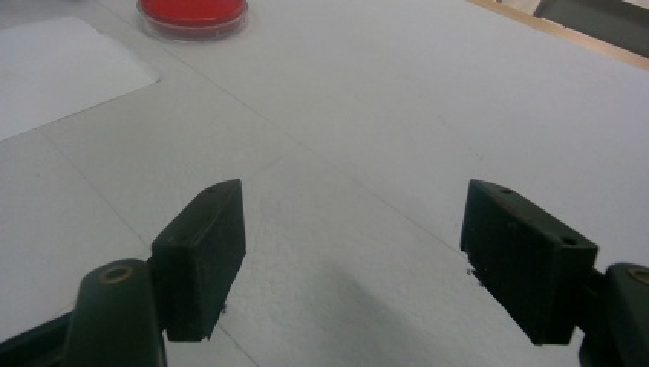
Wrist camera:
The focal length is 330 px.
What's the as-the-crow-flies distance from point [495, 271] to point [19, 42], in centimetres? They're about 29.5 centimetres apart.
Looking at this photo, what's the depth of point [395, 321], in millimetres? 130 millimetres or so.
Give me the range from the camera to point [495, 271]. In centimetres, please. Around 8.4 centimetres.
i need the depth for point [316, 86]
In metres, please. 0.223 metres, roughly.
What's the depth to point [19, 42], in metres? Depth: 0.213 metres.
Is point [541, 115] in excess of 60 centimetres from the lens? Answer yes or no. no
